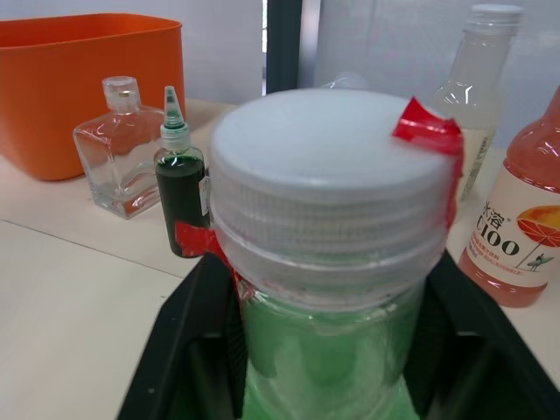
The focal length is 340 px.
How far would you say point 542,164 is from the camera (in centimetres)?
22.3

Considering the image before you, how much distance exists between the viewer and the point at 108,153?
0.306m

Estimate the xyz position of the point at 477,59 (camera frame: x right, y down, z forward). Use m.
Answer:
(0.160, -0.119, 0.273)

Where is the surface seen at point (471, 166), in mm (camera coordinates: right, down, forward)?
(179, -37, 317)

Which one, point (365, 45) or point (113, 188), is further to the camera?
point (365, 45)

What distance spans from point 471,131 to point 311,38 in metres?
0.430

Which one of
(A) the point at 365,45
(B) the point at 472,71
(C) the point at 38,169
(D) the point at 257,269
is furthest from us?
(A) the point at 365,45

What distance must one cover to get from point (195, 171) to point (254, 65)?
0.457 meters

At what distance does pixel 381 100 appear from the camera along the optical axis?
0.072 metres

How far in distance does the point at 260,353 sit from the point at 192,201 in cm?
22.0

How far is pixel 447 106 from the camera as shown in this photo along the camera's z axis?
0.303 meters

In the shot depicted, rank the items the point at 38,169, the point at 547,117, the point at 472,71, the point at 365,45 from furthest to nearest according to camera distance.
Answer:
the point at 365,45, the point at 38,169, the point at 472,71, the point at 547,117

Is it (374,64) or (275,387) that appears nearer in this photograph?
(275,387)

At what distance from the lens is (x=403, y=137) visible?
61mm

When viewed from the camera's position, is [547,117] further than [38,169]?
No

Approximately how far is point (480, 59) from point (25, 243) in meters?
0.426

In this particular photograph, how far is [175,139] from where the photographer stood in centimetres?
25.9

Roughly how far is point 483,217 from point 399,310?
24.6 centimetres

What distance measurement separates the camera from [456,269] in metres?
0.067

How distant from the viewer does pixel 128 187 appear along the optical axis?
0.337 m

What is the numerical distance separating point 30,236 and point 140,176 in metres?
0.115

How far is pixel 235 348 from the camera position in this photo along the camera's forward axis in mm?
63

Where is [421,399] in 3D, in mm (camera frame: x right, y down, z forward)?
(28, 38, 67)
